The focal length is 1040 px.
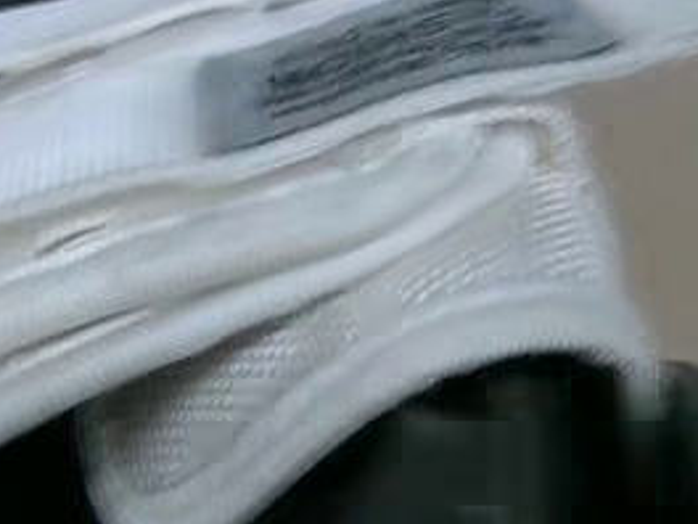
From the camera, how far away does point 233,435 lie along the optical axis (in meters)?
0.093

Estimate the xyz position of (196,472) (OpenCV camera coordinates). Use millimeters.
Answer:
(-13, 19, 94)

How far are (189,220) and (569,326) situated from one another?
0.119 ft

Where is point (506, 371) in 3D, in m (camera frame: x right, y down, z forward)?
(0.013, 0.009, 0.082)

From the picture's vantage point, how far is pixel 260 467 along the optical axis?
0.090 m

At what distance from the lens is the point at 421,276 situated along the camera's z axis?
0.291 feet

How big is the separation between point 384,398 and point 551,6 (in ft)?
0.180

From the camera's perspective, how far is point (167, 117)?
0.111 meters

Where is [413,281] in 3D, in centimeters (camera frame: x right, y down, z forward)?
(0.6, 0.2, 8.9)

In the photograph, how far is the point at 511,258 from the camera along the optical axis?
0.089m

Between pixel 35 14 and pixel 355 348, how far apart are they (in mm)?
99

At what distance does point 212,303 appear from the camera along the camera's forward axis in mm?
93

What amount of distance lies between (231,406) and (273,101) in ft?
0.106

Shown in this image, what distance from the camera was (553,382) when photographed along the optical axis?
0.081 m

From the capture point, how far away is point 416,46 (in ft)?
0.361

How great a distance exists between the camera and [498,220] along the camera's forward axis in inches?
3.62

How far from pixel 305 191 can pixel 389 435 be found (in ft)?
0.102
